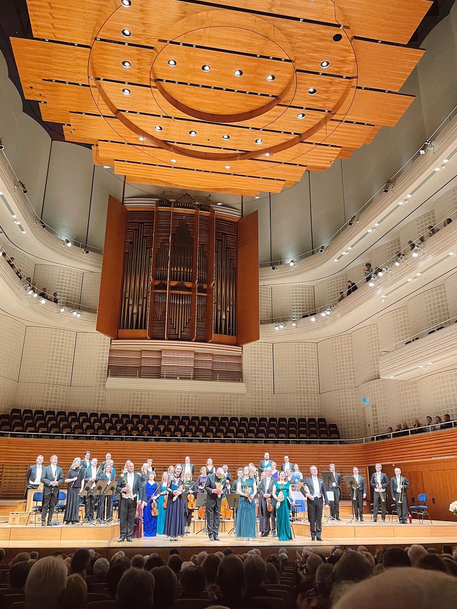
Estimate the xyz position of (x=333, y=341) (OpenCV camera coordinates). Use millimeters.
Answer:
(4624, 1622, 21339)

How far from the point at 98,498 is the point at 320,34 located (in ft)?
39.6

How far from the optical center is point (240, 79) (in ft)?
40.2

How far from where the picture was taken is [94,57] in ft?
38.3

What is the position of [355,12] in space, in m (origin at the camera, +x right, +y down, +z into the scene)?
(2.73, -6.28, 10.59)

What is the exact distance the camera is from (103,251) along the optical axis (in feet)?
65.5

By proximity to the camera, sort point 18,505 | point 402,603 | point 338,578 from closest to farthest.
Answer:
point 402,603, point 338,578, point 18,505

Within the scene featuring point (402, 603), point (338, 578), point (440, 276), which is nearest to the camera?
point (402, 603)

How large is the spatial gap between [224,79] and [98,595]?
11.9m

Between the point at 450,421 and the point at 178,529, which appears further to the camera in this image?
the point at 450,421

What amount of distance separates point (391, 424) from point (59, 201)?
1593 centimetres

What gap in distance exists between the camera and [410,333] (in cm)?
1779

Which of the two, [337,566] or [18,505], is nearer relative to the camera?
[337,566]

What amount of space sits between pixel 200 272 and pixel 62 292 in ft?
19.3

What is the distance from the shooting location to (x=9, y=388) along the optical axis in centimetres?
1872

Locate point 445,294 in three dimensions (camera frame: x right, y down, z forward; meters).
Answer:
(7.36, -0.34, 16.57)

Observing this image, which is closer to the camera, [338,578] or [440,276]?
[338,578]

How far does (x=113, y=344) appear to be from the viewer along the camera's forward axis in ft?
64.9

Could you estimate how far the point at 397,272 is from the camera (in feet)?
53.1

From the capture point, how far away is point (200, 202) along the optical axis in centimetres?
2268

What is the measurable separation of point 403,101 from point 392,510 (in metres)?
12.3

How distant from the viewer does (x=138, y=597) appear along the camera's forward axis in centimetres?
234

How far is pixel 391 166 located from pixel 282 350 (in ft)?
29.2
